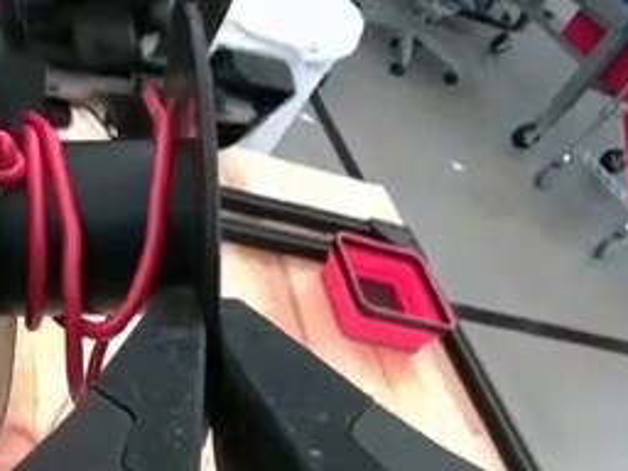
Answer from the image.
**Along the viewing direction, how far away is the point at <545, 55>?**
16.7ft

**Report the depth value at the point at <459, 55>.**
14.4ft

**What's the depth to the point at <128, 123>?**
1.0ft

**Depth comparison between the point at <153, 396> and the point at <624, 50>: which is farther?**
the point at <624, 50>

